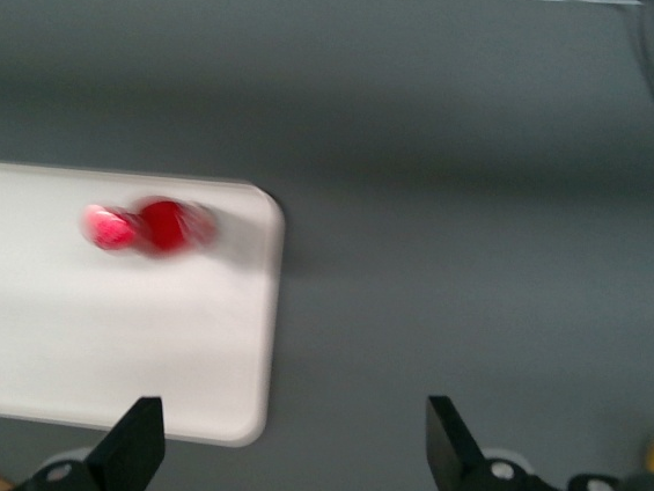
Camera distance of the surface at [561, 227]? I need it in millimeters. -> It's roughly 460 mm from the lens.
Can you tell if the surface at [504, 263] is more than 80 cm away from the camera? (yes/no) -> No
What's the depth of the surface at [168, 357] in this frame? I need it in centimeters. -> About 46.1 cm.
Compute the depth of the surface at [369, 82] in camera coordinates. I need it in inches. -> Around 17.8 in.
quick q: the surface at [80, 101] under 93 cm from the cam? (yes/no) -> Yes
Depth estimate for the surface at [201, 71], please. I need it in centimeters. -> Roughly 45.2 cm.
